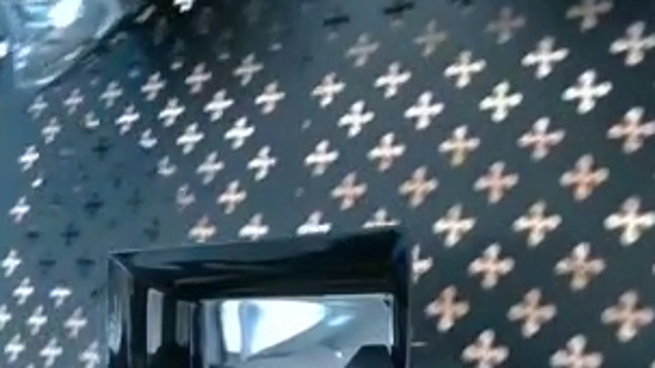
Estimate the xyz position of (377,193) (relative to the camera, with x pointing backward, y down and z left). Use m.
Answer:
(-0.145, 0.002, -0.010)

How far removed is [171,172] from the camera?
0.586ft

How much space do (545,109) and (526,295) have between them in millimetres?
34

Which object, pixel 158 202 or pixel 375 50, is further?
pixel 158 202

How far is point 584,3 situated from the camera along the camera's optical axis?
131mm

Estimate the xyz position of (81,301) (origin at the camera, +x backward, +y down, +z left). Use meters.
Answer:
(-0.183, 0.031, 0.065)

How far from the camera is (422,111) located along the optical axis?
14.4 cm

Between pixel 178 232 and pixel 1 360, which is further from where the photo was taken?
pixel 1 360

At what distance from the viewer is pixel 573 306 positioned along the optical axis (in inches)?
4.62

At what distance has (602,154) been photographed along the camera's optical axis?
0.122 metres

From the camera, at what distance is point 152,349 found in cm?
12.4

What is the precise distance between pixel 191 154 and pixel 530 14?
86mm

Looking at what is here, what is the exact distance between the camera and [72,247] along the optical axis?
19.0cm

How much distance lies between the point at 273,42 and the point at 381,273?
0.077 metres

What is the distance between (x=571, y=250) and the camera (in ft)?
0.395

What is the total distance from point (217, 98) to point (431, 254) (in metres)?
0.072

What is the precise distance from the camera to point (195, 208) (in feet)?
0.559

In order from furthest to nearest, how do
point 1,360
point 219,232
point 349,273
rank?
point 1,360, point 219,232, point 349,273

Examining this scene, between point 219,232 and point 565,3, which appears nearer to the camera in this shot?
point 565,3

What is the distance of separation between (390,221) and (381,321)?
0.089 feet

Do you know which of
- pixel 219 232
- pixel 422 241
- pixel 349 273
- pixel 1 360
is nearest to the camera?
pixel 349 273

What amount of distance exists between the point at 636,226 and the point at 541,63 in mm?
36

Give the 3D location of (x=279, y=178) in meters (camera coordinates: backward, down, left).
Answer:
(-0.159, -0.001, 0.011)
